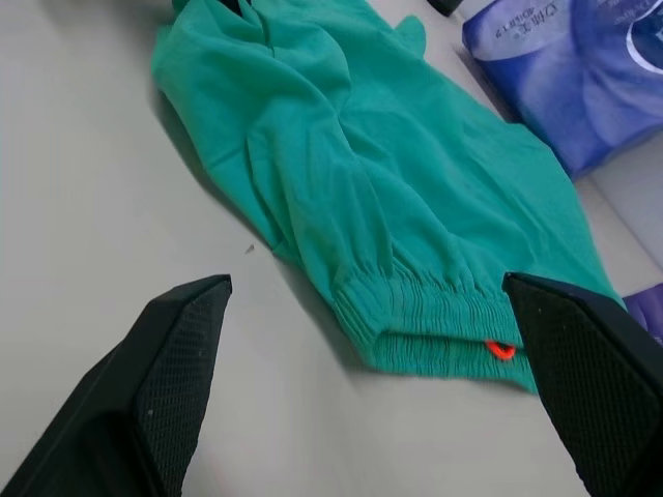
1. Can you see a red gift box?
no
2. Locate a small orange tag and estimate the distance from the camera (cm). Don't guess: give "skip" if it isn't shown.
x=501, y=351, 22.2 centimetres
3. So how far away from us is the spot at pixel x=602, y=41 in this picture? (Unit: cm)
approx. 45.5 centimetres
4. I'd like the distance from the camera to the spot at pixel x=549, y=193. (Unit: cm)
approx. 39.6 centimetres
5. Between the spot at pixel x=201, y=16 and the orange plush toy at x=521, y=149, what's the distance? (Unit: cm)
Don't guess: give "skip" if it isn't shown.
skip
